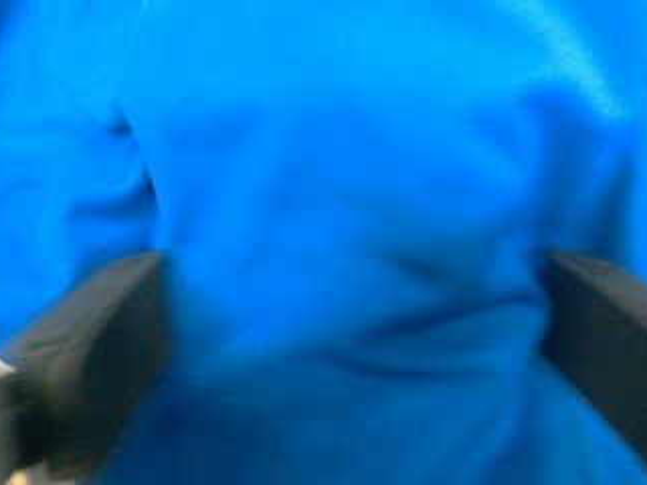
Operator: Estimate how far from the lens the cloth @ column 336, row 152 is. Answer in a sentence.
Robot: From the lens, the cloth @ column 336, row 152 is about 8.4 centimetres away.
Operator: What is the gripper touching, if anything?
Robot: It seems to be touching blue fabric
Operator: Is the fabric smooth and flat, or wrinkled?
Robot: Wrinkled, with some folds
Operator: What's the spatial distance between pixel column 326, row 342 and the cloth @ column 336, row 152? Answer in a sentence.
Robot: Between pixel column 326, row 342 and the cloth @ column 336, row 152, the distance is 3.7 centimetres.
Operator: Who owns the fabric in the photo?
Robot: The photo can't show who owns the fabric.
